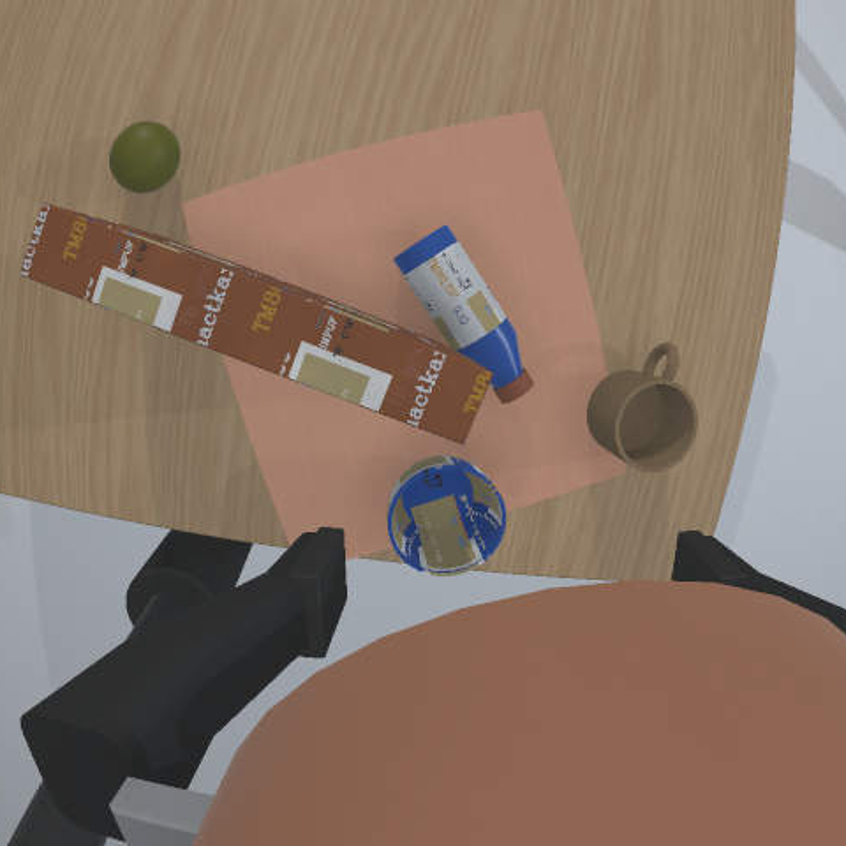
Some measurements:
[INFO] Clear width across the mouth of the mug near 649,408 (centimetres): 6.8
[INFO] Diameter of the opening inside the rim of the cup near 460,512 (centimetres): 8.2
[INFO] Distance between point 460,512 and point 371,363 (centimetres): 23.9
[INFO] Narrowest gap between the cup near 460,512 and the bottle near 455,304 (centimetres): 5.2
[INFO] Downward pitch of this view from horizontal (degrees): 77
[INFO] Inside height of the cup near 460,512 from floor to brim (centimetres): 5.8
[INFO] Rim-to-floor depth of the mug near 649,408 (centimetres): 5.2
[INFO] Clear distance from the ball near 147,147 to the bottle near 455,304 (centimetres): 18.3
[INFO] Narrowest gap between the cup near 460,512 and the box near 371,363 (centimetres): 4.5
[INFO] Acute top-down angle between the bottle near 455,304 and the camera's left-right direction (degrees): 56
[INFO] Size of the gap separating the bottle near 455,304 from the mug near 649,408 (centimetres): 6.1
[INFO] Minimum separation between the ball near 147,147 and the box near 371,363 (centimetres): 3.0
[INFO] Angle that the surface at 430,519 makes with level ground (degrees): 2
